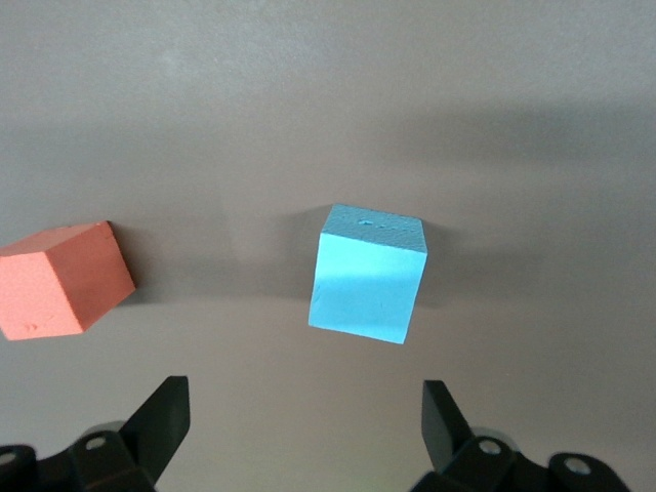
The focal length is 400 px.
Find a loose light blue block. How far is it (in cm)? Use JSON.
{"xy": [368, 287], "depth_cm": 22.6}
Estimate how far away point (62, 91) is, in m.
0.259
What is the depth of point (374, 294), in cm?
22.7
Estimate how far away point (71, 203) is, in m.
0.290
